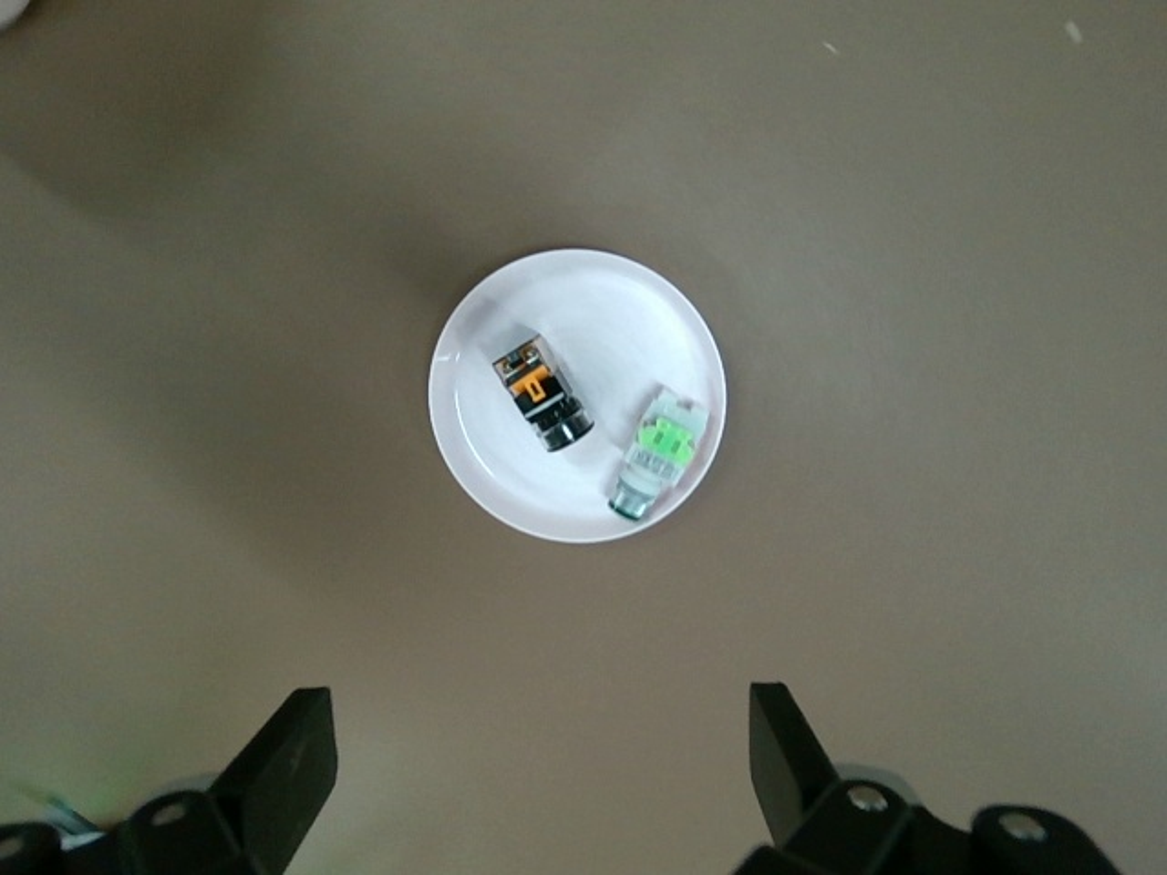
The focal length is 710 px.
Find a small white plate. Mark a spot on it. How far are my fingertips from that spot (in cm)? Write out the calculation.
Where the fingertips would meet: pixel (541, 697), depth: about 16.4 cm
Small white plate: pixel (480, 480), depth: about 46.1 cm
Forward = object depth - fingertip depth = 46.1 - 16.4 = 29.7 cm
Right of the fingertips: about -5.9 cm
Down from the fingertips: about -3.4 cm
Straight-line distance = sqrt(forward^2 + right^2 + down^2) = sqrt(29.7^2 + (-5.9)^2 + (-3.4)^2) = 30.5 cm
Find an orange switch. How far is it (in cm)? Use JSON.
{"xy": [540, 392], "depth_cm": 41.8}
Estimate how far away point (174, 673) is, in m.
0.531
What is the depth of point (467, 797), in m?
0.542
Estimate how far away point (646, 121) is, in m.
0.407
